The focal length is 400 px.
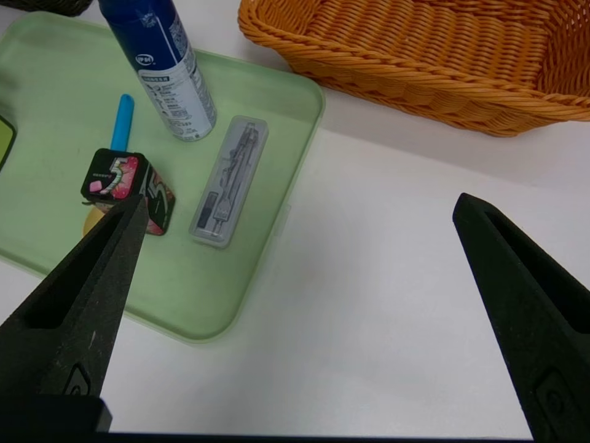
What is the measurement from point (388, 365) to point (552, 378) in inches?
9.79

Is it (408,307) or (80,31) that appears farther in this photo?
(80,31)

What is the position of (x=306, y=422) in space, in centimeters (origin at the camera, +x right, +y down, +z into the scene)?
(0.8, 14.9, 29.5)

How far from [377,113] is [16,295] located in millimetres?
371

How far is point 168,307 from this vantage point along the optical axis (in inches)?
12.86

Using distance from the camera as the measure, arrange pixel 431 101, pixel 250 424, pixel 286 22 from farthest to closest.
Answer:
pixel 286 22 > pixel 431 101 > pixel 250 424

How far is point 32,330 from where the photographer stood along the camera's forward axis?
0.225ft

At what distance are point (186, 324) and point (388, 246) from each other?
179 mm

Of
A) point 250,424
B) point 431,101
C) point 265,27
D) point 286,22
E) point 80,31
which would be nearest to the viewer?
point 250,424

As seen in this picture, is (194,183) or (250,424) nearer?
(250,424)

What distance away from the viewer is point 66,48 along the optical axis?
43.2 cm

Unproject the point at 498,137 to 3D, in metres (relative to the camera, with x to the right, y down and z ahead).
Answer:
(0.183, -0.076, 0.374)

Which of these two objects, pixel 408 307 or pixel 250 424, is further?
pixel 408 307

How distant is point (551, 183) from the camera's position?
14.02 inches

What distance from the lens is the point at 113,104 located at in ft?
1.318

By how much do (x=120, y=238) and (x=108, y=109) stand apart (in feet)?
1.186

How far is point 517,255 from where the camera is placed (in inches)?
3.61

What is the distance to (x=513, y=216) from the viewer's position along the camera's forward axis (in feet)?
1.138

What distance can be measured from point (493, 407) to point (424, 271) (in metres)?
0.107

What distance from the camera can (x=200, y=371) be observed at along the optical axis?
1.016ft

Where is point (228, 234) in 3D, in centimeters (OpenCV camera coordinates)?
(-5.7, 1.1, 33.4)

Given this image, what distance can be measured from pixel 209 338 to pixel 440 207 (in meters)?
0.222

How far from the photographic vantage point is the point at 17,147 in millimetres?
388
